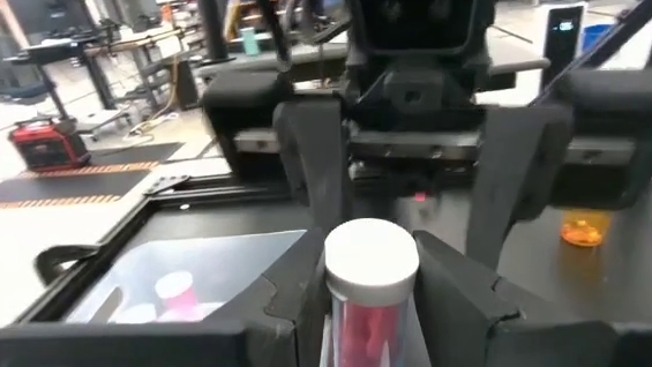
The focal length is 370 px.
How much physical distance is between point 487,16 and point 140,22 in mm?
4714

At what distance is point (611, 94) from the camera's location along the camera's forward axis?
12.7 cm

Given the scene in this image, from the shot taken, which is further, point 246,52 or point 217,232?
point 246,52

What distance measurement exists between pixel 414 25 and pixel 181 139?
11.646 feet

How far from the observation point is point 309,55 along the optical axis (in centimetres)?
80.6

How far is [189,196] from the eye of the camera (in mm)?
588

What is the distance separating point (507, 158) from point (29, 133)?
3790 millimetres

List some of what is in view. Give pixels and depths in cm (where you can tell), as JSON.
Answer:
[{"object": "white cap", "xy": [369, 256], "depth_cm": 9.9}, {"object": "small clear medicine bottle", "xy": [366, 314]}]

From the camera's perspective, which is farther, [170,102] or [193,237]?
[170,102]

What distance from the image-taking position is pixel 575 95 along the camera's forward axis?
13.0cm

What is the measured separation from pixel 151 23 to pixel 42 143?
1.839 meters

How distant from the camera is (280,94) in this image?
16.2 cm

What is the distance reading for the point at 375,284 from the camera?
9.2cm

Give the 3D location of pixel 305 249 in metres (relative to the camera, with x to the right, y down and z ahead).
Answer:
(-0.005, 0.016, 0.090)

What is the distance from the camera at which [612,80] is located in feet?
0.432

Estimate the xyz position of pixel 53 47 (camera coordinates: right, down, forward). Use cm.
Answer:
(-246.8, -122.9, 340.4)

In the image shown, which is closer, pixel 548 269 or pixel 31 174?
pixel 548 269

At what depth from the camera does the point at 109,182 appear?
109.93 inches
